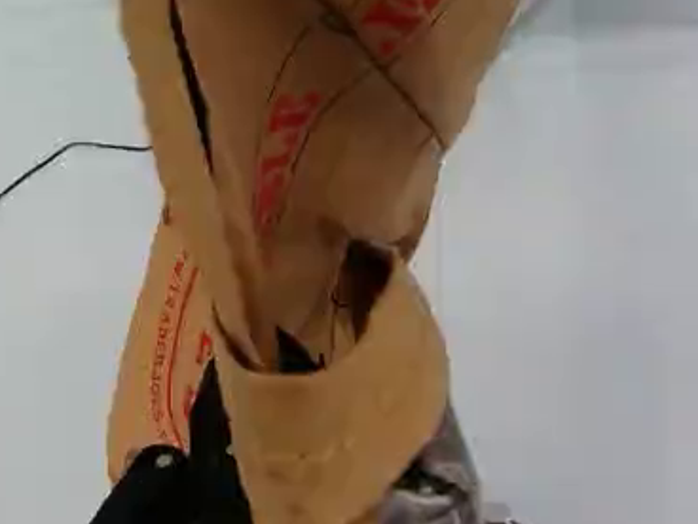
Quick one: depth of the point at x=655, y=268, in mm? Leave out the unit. 915
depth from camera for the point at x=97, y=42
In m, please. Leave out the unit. 0.859
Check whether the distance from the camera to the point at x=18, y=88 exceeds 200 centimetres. No.
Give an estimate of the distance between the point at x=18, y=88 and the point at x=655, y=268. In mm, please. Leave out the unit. 1268
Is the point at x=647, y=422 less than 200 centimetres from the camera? Yes.
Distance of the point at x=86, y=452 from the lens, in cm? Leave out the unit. 73.1
